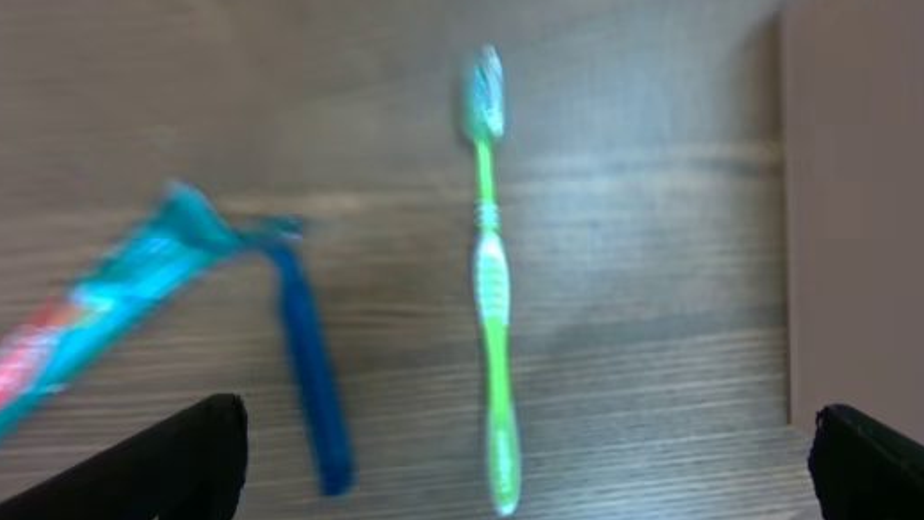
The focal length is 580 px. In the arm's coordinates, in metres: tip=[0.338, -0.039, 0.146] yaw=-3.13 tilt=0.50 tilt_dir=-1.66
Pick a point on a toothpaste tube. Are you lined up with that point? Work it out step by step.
Toothpaste tube: pixel (184, 241)
Going straight down, the gripper lands at: (508, 312)
Gap right in the image ≈ -0.133 m
Gap up in the image ≈ 0.029 m
Image right, in the arm's axes = (cos(yaw), sin(yaw)) = (cos(-3.13), sin(-3.13)) = (-1.000, -0.012)
Image up, in the arm's axes = (-sin(yaw), cos(yaw)) = (0.012, -1.000)
Move = gap right × image right + gap up × image up = -0.133 × (-1.000, -0.012) + 0.029 × (0.012, -1.000) = (0.133, -0.027) m
Goal = tip + move = (0.338, -0.039) + (0.133, -0.027) = (0.471, -0.066) m
Distance to move = √(0.133² + (-0.027)²) = 0.136 m
Lined up (within 0.02 m)? 0.136 ≥ 0.02, so no
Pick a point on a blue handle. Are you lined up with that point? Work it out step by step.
Blue handle: pixel (294, 303)
Going straight down, the gripper lands at: (508, 312)
Gap right in the image ≈ -0.089 m
Gap up in the image ≈ 0.003 m
Image right, in the arm's axes = (cos(yaw), sin(yaw)) = (cos(-3.13), sin(-3.13)) = (-1.000, -0.012)
Image up, in the arm's axes = (-sin(yaw), cos(yaw)) = (0.012, -1.000)
Move = gap right × image right + gap up × image up = -0.089 × (-1.000, -0.012) + 0.003 × (0.012, -1.000) = (0.089, -0.002) m
Goal = tip + move = (0.338, -0.039) + (0.089, -0.002) = (0.427, -0.041) m
Distance to move = √(0.089² + (-0.002)²) = 0.089 m
Lined up (within 0.02 m)? 0.089 ≥ 0.02, so no
